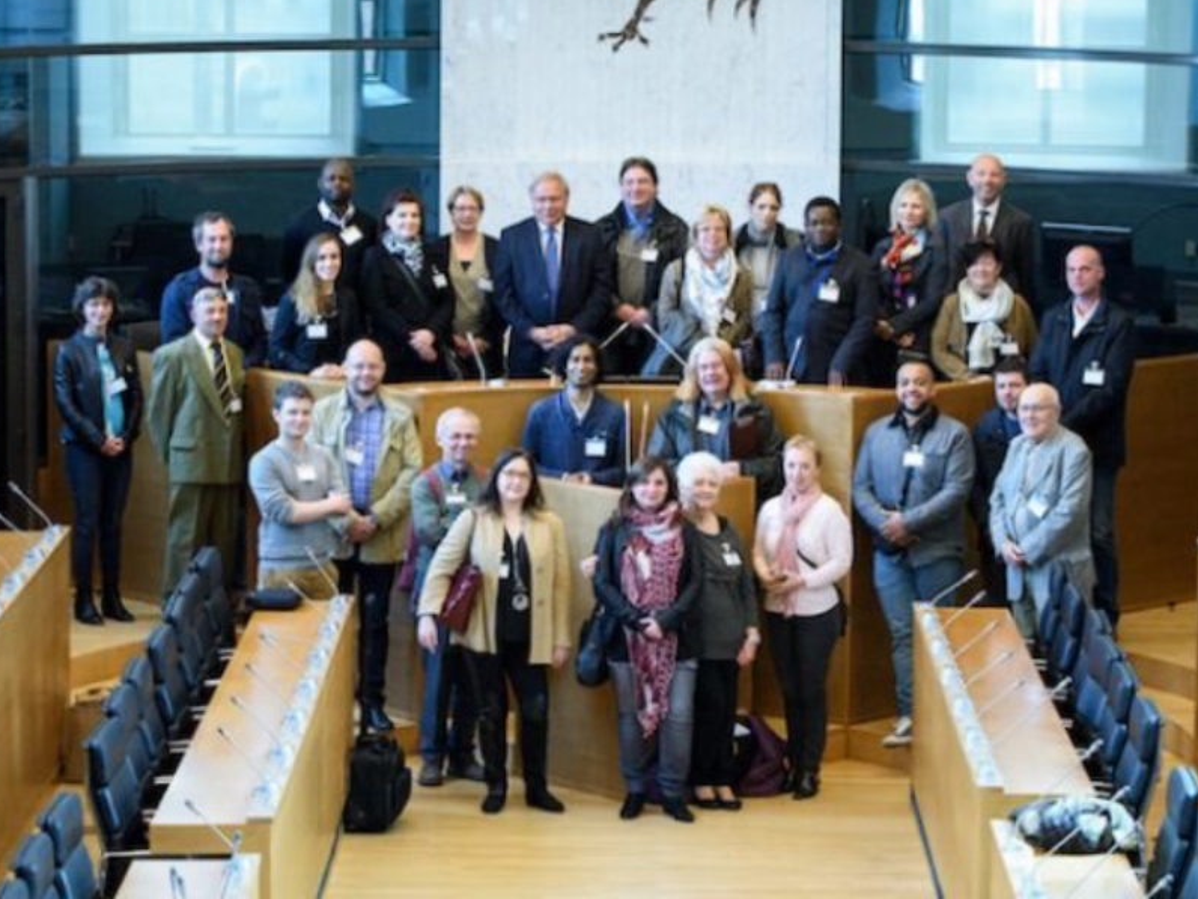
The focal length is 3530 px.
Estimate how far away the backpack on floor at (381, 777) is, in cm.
1291.4
